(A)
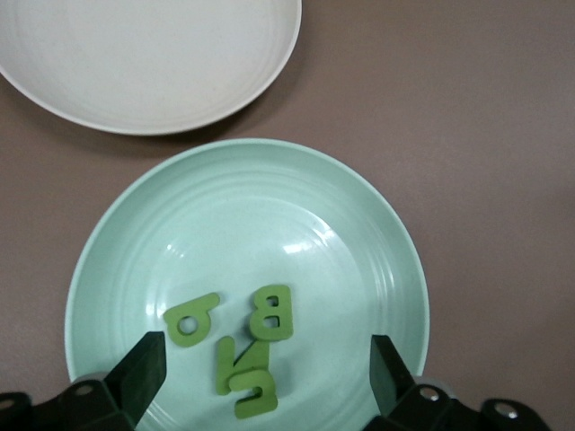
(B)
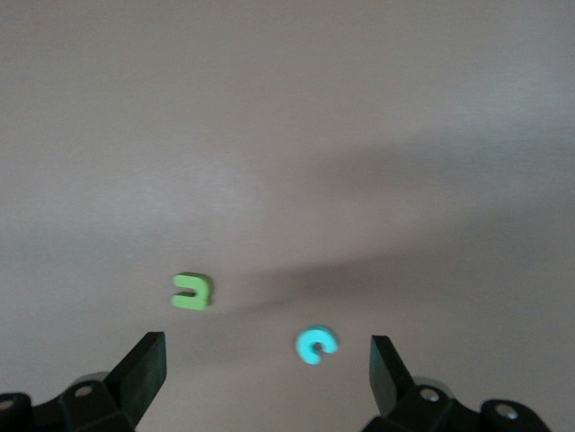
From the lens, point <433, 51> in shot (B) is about 22.6 centimeters away.
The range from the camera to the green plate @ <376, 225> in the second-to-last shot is 21.6 centimeters.
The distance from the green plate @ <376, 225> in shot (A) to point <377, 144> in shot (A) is 6.7 centimeters.
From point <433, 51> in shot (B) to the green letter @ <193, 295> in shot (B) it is 23.3 centimeters.
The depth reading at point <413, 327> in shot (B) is 24.6 centimeters.
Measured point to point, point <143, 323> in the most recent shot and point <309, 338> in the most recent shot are 12.2 centimeters apart.
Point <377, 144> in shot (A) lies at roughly 24.9 centimeters from the camera.
